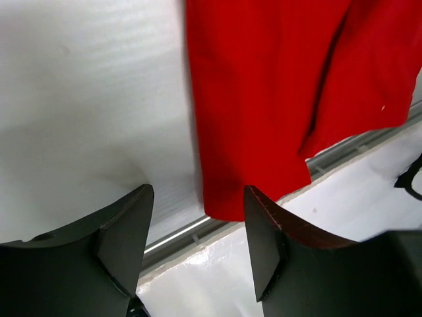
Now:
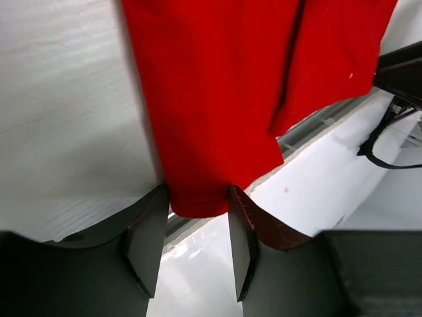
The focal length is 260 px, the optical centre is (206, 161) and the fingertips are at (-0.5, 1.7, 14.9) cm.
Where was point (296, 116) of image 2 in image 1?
[325, 141]
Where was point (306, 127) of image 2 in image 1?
[338, 153]
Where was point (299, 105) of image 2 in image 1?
[329, 132]
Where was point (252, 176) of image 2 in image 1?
[280, 192]
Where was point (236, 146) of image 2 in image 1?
[266, 164]
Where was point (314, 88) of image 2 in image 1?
[344, 119]
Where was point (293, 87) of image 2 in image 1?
[321, 117]
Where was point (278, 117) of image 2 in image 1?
[308, 141]
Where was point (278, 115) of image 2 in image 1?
[308, 139]
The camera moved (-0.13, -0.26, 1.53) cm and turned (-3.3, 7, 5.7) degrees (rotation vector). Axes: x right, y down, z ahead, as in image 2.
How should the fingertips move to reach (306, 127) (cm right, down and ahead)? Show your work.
Same point in image 1: (338, 153)
Lens distortion: small
With the camera's turn undone = (338, 153) rotated by (3.3, -7, -5.7) degrees = (299, 128)
Shift in x = 299 − 306 = -7 px, too small to triangulate
Estimated depth ≈ 24.8 cm
Right of the camera ≈ 9.7 cm
Down from the camera ≈ -3.2 cm
Offset = (right, down, depth) − fingertips = (9.7, -3.2, 24.8) − (-0.5, 1.7, 14.9) = (10.2, -4.9, 9.9) cm
Would the fingertips close on that exact spot? no
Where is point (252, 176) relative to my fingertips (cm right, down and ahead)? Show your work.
Same point in image 1: (280, 192)
Lens distortion: small
With the camera's turn undone = (280, 192) rotated by (3.3, -7, -5.7) degrees = (248, 171)
Shift in y = 171 − 176 = -5 px, too small to triangulate
Estimated depth ≈ 18.4 cm
Right of the camera = (x − centre x) × depth / focal length = (252 − 206) × 18.4 / 260 = 3.3 cm
Down from the camera = (y − centre y) × depth / focal length = (176 − 161) × 18.4 / 260 = 1.1 cm
Offset = (right, down, depth) − fingertips = (3.3, 1.1, 18.4) − (-0.5, 1.7, 14.9) = (3.8, -0.6, 3.5) cm
Would the fingertips close on that exact spot? no
